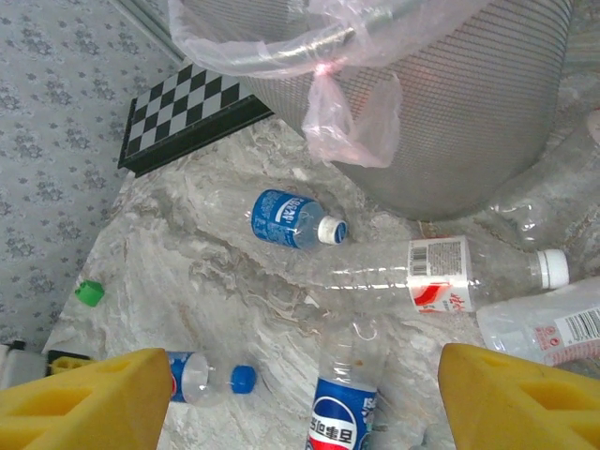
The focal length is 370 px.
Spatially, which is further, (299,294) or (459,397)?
(299,294)

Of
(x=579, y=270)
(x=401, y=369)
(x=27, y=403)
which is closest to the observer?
(x=27, y=403)

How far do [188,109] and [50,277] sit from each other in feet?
1.45

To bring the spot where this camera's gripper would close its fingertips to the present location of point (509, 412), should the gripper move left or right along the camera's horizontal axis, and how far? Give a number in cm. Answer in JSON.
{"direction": "right", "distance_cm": 3.6}

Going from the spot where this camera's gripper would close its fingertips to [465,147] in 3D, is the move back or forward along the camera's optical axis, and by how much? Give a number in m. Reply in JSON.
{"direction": "forward", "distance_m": 0.166}

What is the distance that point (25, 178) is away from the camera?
66.4 centimetres

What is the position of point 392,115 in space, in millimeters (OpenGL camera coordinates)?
(42, 50, -167)

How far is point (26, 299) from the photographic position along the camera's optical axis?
69.8 centimetres

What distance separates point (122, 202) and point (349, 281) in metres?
0.56

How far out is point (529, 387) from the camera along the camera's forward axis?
70 millimetres

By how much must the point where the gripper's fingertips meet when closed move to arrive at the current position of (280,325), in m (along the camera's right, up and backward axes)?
(-0.026, -0.086, -0.349)

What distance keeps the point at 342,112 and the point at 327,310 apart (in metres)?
0.30

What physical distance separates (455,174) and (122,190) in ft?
2.19

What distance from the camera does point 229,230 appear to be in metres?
0.55

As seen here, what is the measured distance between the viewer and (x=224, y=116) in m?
0.59

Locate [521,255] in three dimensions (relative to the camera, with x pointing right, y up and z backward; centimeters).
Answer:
(18.9, -2.6, -31.1)

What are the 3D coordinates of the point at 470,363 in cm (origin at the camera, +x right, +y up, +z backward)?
(3.6, -3.0, -7.8)

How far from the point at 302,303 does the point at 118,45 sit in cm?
68.0

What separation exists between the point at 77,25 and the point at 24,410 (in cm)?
83.6

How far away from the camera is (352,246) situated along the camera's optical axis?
370 mm

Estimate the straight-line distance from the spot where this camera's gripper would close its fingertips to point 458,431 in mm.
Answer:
39

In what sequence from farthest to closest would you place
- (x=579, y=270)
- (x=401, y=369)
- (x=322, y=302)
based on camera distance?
(x=322, y=302), (x=401, y=369), (x=579, y=270)

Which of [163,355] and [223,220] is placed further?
[223,220]

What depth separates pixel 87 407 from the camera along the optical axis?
2.48 inches

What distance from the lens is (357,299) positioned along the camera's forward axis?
0.41 m

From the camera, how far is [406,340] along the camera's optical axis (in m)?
0.36

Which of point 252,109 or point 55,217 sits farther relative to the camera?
point 55,217
